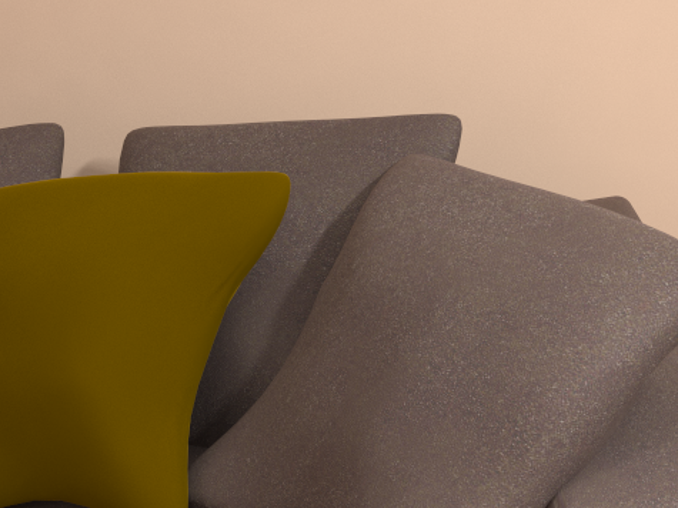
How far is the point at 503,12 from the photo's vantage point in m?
2.57

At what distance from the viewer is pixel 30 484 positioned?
6.23ft

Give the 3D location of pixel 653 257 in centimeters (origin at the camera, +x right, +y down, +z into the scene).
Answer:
(35, 0, 140)

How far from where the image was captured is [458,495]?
1364 millimetres

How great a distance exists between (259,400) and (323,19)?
3.38 ft

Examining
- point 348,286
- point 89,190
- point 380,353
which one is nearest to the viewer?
point 380,353

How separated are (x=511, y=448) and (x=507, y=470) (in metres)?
0.02

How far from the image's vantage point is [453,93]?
103 inches

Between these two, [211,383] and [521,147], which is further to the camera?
[521,147]

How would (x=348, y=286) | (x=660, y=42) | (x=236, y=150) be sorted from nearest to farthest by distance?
(x=348, y=286), (x=236, y=150), (x=660, y=42)

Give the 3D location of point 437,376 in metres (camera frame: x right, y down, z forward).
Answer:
(0.11, 0.14, 1.44)

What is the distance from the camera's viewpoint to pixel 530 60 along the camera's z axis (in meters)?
2.60

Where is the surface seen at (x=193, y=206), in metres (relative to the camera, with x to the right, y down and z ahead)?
(-0.21, -0.07, 1.84)

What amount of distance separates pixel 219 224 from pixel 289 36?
90 cm

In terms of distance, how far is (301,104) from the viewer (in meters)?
2.66

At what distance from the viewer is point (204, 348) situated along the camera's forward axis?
183 centimetres

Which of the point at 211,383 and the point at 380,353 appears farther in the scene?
the point at 211,383

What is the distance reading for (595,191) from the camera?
2.67 metres

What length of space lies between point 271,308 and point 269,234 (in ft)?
0.61

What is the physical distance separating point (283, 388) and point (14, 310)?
1.42 feet

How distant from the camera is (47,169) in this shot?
2269mm

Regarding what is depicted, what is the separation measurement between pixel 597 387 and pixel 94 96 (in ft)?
5.35

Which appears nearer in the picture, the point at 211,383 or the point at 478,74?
the point at 211,383
